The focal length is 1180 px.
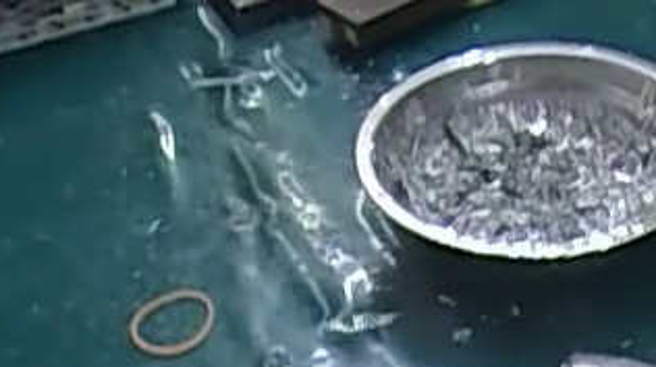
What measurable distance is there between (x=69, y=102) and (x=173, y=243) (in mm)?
126

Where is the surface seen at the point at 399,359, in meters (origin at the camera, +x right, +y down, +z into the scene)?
(0.025, 0.060, 0.405)

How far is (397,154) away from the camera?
0.447m

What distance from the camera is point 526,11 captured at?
563 mm

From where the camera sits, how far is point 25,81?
1.948ft

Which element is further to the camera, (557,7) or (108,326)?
(557,7)

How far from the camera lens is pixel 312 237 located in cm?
45.9

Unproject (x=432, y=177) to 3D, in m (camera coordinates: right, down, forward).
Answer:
(0.041, -0.002, 0.460)

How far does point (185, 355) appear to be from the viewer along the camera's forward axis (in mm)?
424

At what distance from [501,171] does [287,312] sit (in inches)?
4.12

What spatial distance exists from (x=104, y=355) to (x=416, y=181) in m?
0.132

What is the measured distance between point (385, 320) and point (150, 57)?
245mm

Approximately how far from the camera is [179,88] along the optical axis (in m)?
0.579

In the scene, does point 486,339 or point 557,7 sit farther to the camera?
point 557,7

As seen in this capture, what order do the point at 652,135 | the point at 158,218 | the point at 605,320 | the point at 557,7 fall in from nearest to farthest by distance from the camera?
the point at 605,320 → the point at 652,135 → the point at 158,218 → the point at 557,7

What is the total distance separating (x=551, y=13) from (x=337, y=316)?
216mm

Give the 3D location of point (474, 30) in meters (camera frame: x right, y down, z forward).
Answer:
(0.069, -0.072, 0.550)

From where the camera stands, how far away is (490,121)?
47.3 centimetres

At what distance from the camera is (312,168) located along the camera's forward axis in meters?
0.497

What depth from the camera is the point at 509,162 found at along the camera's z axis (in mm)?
468

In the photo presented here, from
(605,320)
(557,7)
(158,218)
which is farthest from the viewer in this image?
(557,7)

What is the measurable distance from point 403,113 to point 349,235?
5.2cm

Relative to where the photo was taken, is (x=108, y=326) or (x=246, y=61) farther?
(x=246, y=61)
